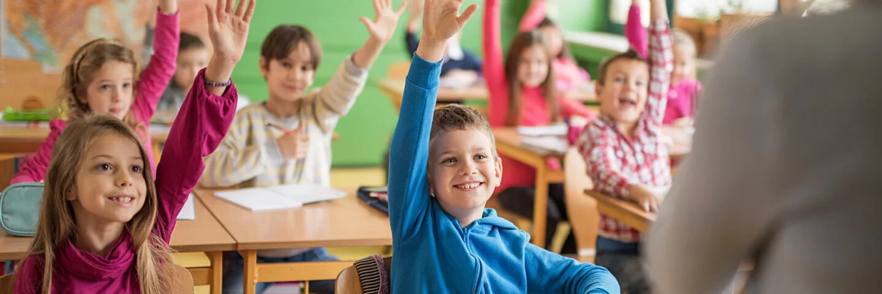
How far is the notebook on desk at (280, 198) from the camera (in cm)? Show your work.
Edge pixels: (227, 201), (343, 191)
Real size ~ 33.7 cm
Size in the image = sqrt((343 - 227)**2 + (201 - 191)**2) = 116 px
Focal length ~ 830 px
Depth = focal length * real size / size in the image = 830 * 33.7 / 116 = 241.1 cm
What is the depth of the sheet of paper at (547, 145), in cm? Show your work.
Edge pixels: (521, 137), (568, 147)
Real size ~ 20.2 cm
Size in the image = sqrt((568 - 521)**2 + (147 - 137)**2) = 48 px
Depth = focal length * real size / size in the image = 830 * 20.2 / 48 = 349.3 cm
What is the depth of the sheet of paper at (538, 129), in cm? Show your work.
Edge pixels: (516, 131), (567, 129)
Real size ~ 23.6 cm
Size in the image = sqrt((567 - 516)**2 + (131 - 129)**2) = 51 px
Depth = focal length * real size / size in the image = 830 * 23.6 / 51 = 384.1 cm
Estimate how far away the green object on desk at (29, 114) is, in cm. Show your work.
Edge pixels: (1, 114), (52, 116)
Real size ~ 21.5 cm
Size in the image = sqrt((52 - 1)**2 + (116 - 114)**2) = 51 px
Depth = focal length * real size / size in the image = 830 * 21.5 / 51 = 349.9 cm
